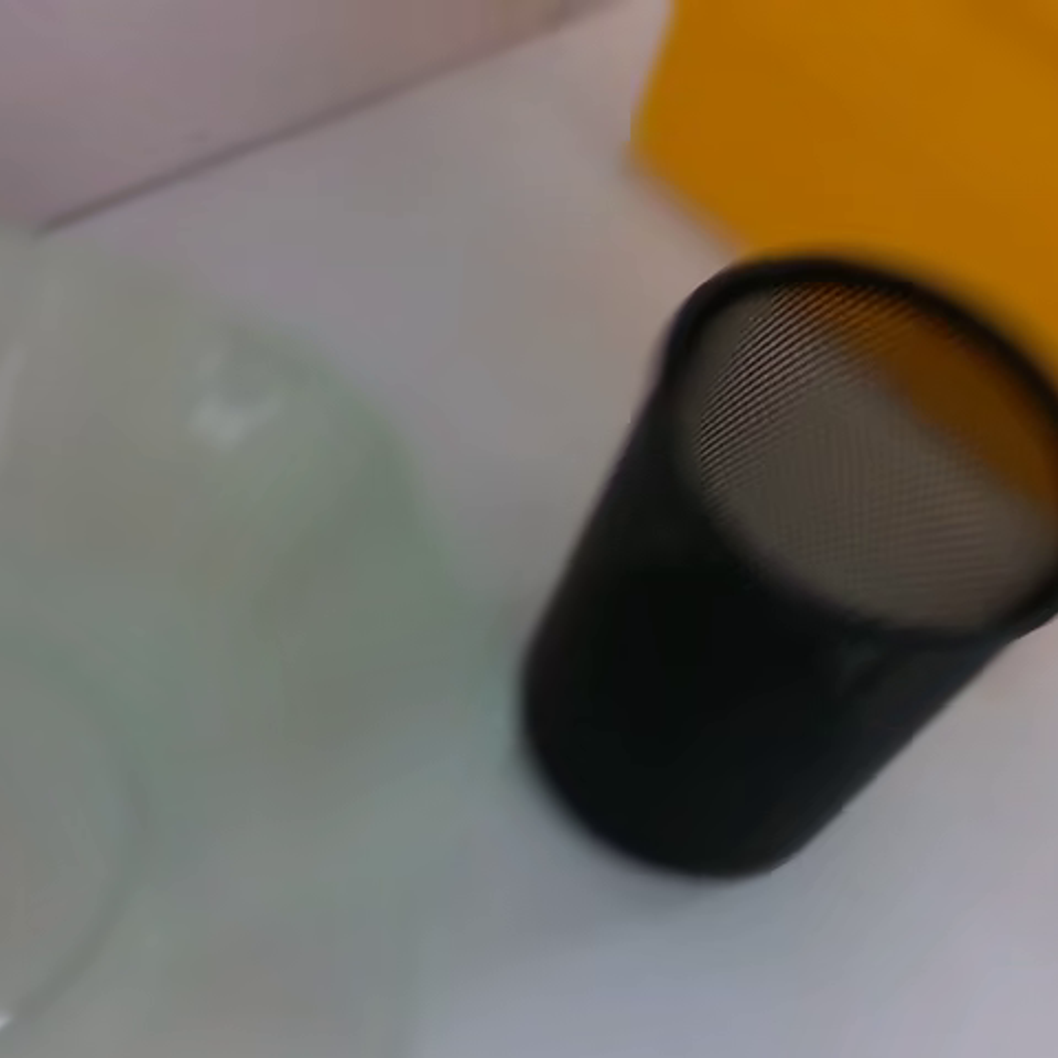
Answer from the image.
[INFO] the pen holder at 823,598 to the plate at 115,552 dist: 16.4 centimetres
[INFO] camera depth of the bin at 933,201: 35.0 centimetres
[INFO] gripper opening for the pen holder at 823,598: 7.3 centimetres
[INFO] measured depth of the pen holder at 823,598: 21.0 centimetres
